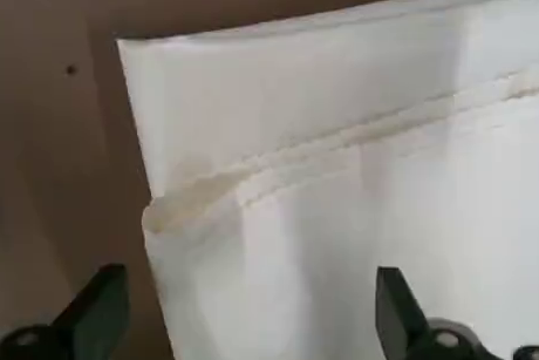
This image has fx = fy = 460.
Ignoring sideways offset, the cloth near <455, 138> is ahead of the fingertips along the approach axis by 6.4 cm.
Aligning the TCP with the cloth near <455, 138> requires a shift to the right.
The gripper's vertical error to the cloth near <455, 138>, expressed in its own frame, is 3.8 cm up.
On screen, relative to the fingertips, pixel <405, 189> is higher.
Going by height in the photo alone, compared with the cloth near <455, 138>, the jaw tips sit lower.
